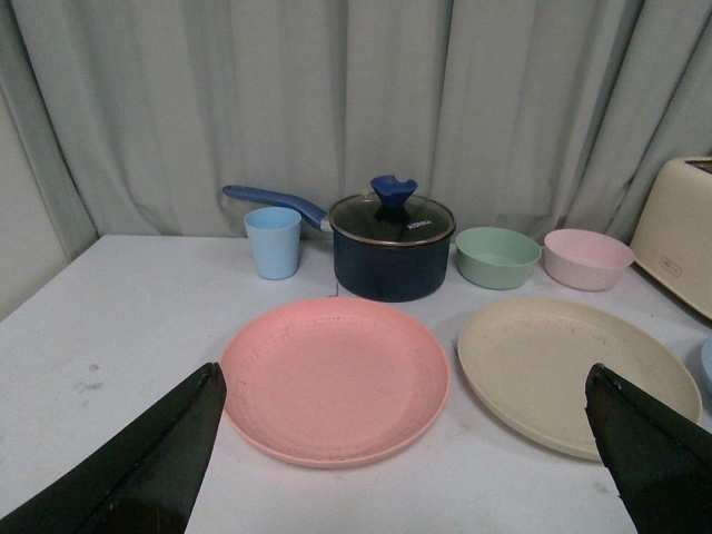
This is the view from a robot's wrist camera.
In this image, which is closer: pixel [307, 184] or the beige plate near [573, 368]?
beige plate near [573, 368]

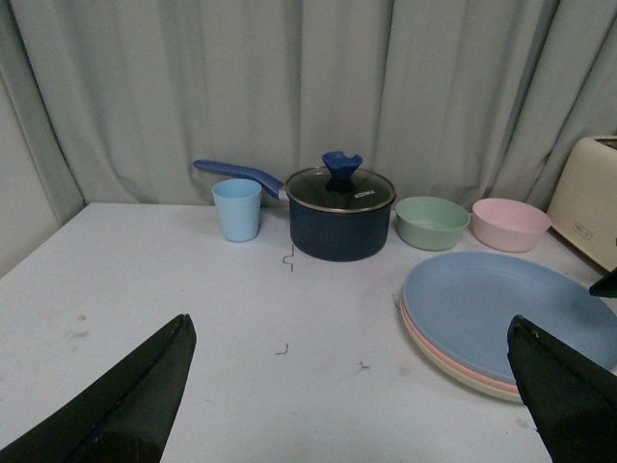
In this image, which is closer: pixel [390, 126] or pixel [440, 353]?
pixel [440, 353]

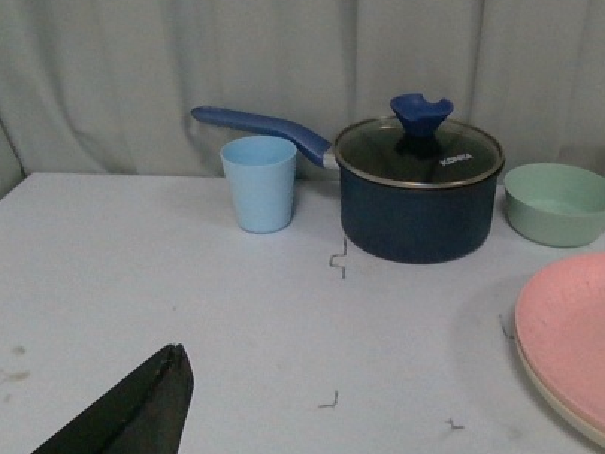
In this image, which is closer: pixel [159, 203] or pixel [454, 415]?
pixel [454, 415]

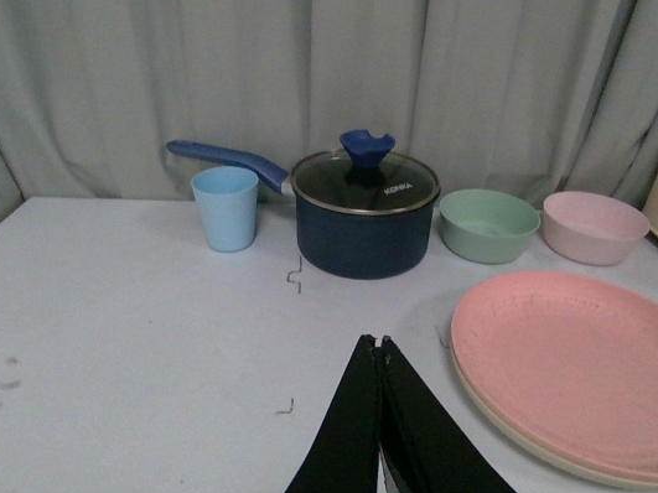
In this image, which is closer: the pink plate near [595, 370] or pixel [294, 441]?
pixel [294, 441]

